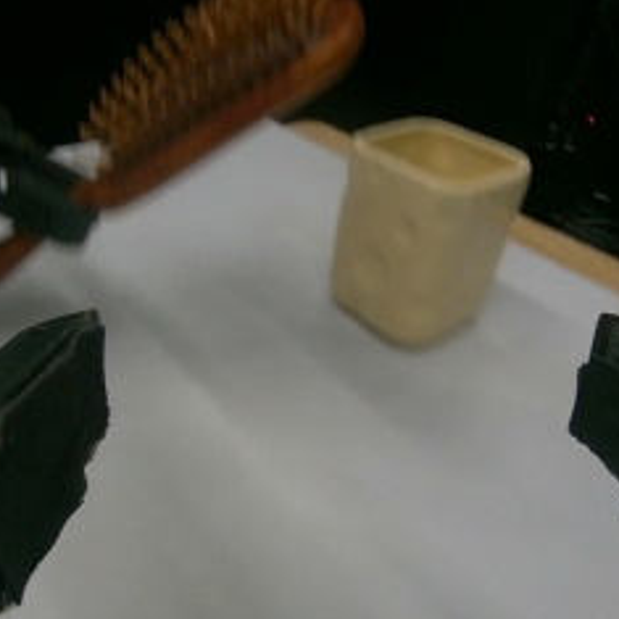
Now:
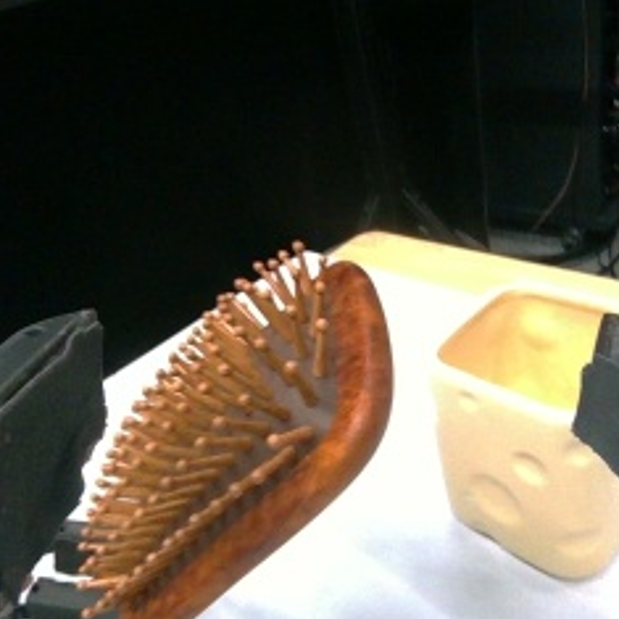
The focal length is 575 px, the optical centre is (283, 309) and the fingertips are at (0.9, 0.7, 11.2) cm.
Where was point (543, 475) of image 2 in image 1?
[414, 238]
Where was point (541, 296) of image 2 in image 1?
[454, 139]
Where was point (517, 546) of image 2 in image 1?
[371, 314]
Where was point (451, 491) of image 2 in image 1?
[335, 272]
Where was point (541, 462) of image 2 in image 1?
[416, 226]
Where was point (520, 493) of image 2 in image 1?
[390, 259]
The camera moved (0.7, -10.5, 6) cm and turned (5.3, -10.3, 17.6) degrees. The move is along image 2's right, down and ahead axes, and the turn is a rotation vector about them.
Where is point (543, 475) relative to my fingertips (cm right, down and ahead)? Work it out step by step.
In image 1: (414, 238)
Lens distortion: small
Corrected for the turn = (414, 238) rotated by (-5.3, 10.3, -17.6) degrees = (504, 234)
Disparity in y = 234 − 475 = -241 px
Pixels from centre = 234 − 309 = -75 px
Depth = (focal length × move down − pixels from centre × move ahead) ÷ disparity = (575 × (-10.5) − (-75) × 6) ÷ (-241) = (-6037.5 − (-450)) ÷ (-241) = -5587.5 ÷ (-241) = 23.2 cm
Right of the camera = (x − centre x) × depth ÷ focal length = (543 − 283) × 23.2 ÷ 575 = 10.5 cm
Down from the camera = (y − centre y) × depth ÷ focal length = (475 − 309) × 23.2 ÷ 575 = 6.7 cm
Offset = (right, down, depth) − fingertips = (10.5, 6.7, 23.2) − (0.9, 0.7, 11.2) = (9.6, 6.0, 12.0) cm
Would the fingertips close on that exact spot? no
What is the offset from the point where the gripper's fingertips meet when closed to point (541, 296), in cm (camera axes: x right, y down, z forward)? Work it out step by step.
In image 1: (454, 139)
Lens distortion: small
Corrected for the turn = (454, 139) rotated by (-5.3, 10.3, -17.6) degrees = (510, 125)
Disparity in y = 125 − 296 = -171 px
Pixels from centre = 125 − 309 = -184 px
Depth = (focal length × move down − pixels from centre × move ahead) ÷ disparity = (575 × (-10.5) − (-184) × 6) ÷ (-171) = (-6037.5 − (-1104)) ÷ (-171) = -4933.5 ÷ (-171) = 28.9 cm
Right of the camera = (x − centre x) × depth ÷ focal length = (541 − 283) × 28.9 ÷ 575 = 13.0 cm
Down from the camera = (y − centre y) × depth ÷ focal length = (296 − 309) × 28.9 ÷ 575 = -0.7 cm
Offset = (right, down, depth) − fingertips = (13.0, -0.7, 28.9) − (0.9, 0.7, 11.2) = (12.1, -1.4, 17.7) cm
Would the fingertips close on that exact spot? no
